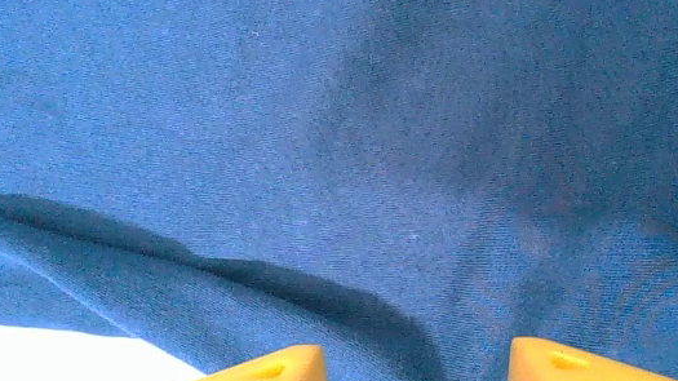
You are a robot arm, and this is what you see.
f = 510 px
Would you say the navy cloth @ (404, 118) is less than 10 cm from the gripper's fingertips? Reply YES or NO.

YES

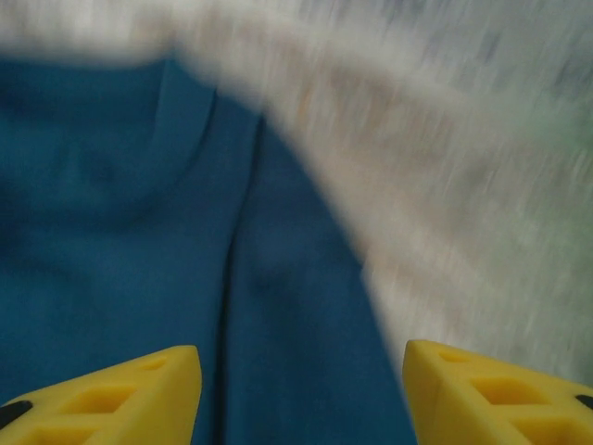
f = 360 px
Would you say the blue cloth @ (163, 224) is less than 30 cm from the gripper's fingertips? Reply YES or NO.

YES

